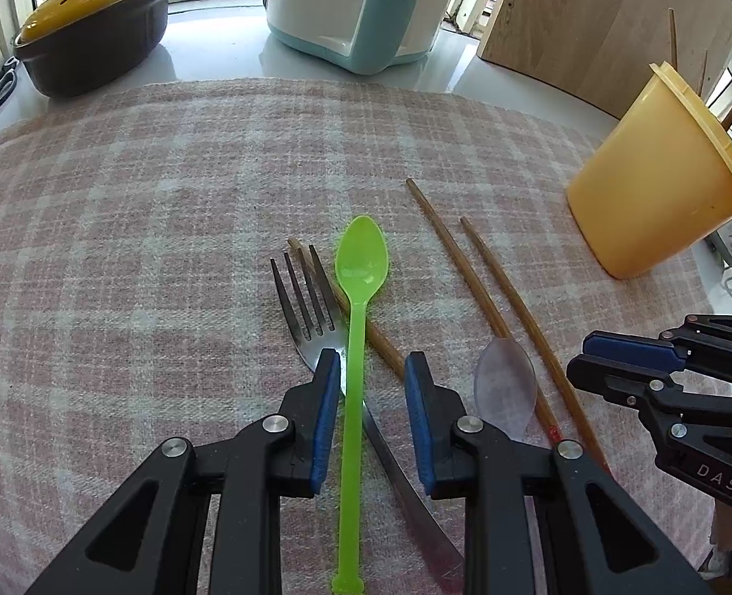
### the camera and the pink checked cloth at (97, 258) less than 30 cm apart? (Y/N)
Y

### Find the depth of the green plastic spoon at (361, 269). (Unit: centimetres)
Somewhere near 15.3 cm.

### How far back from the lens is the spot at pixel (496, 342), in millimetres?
155 mm or so.

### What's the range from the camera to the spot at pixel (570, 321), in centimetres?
I'd say 18.0 cm.

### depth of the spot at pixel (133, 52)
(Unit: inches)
That's 6.9 in.

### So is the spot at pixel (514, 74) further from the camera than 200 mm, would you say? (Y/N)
Y

